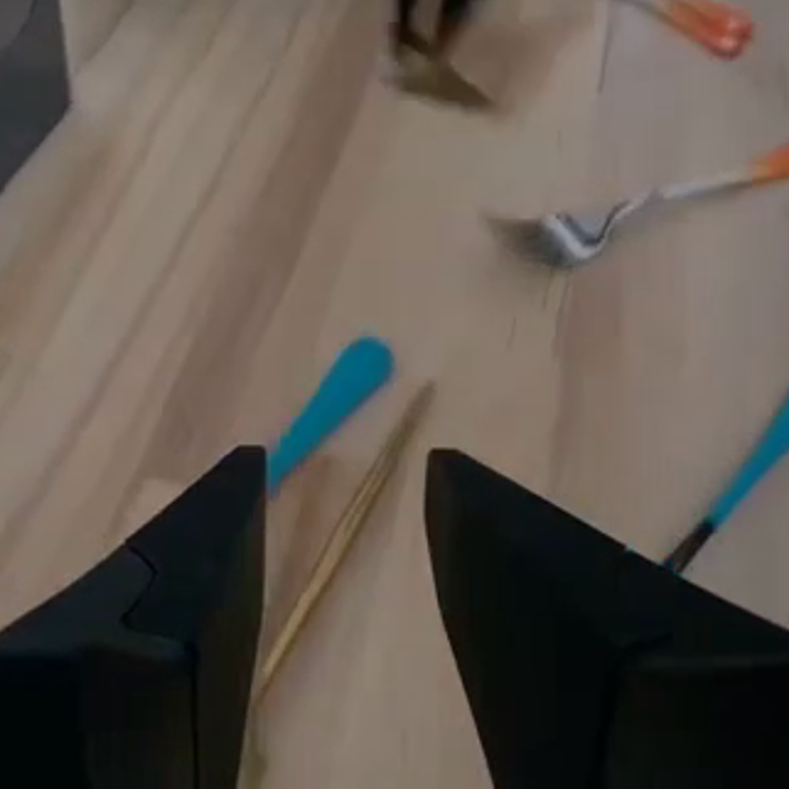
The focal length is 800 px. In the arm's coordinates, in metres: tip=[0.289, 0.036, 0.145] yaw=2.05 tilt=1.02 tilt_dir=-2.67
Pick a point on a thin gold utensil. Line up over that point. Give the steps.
Thin gold utensil: at (342, 529)
Going straight down, the gripper lands at: (325, 750)
Error right in the picture ≈ 0.008 m
Error up in the picture ≈ 0.067 m
Picture right, in the arm's axes = (cos(yaw), sin(yaw)) = (cos(2.05), sin(2.05)) = (-0.461, 0.887)
Picture up, in the arm's axes = (-sin(yaw), cos(yaw)) = (-0.887, -0.461)
Move = error right · picture right + error up · picture up = 0.008 · (-0.461, 0.887) + 0.067 · (-0.887, -0.461) = (-0.063, -0.024) m
New position = tip + move = (0.289, 0.036) + (-0.063, -0.024) = (0.226, 0.012) m
Length of the move = √((-0.063)² + (-0.024)²) = 0.067 m
Lined up to begin with (within 0.02 m)? 0.067 ≥ 0.02, so no
